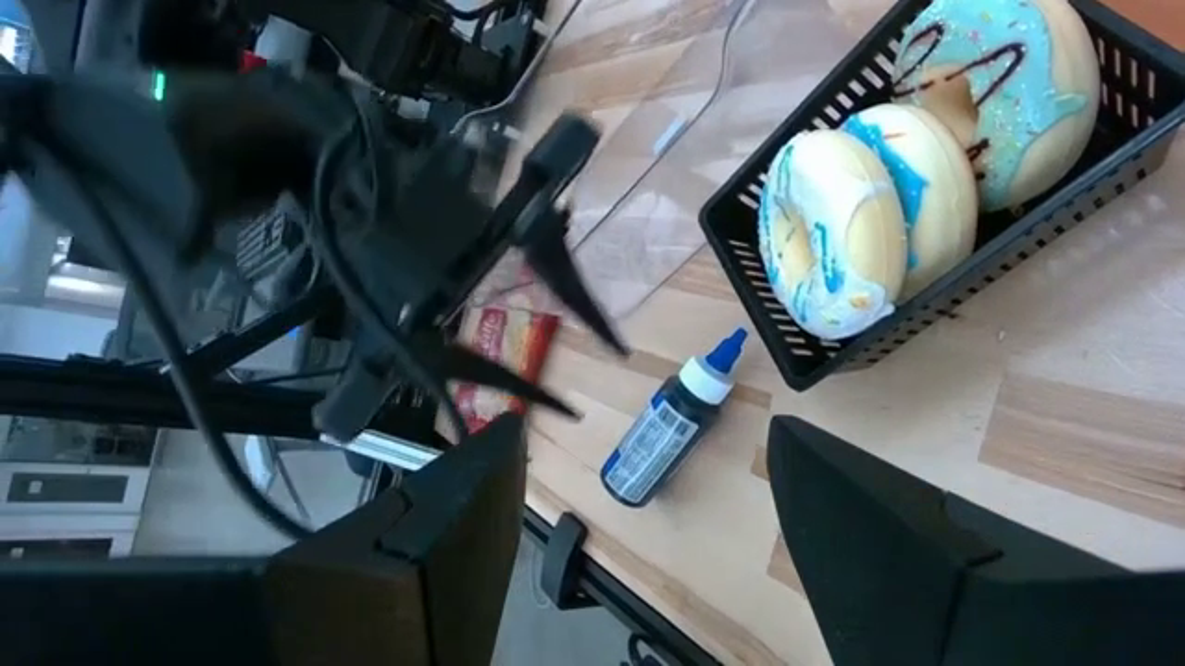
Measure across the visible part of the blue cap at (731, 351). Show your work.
Real span ≈ 2.6 cm
Edges: (714, 369), (747, 336)
Span in pixels = √((747 - 714)² + (369 - 336)²) = 47 px
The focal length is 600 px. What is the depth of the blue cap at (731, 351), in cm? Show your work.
Depth = focal length · real span / span in pixels = 600 · 2.6 / 47 = 33.2 cm
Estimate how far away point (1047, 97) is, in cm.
19.3
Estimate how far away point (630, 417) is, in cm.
40.2
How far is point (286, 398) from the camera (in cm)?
53.7
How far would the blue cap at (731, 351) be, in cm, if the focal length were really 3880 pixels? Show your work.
Depth = focal length · real span / span in pixels = 3880 · 2.6 / 47 = 214.6 cm
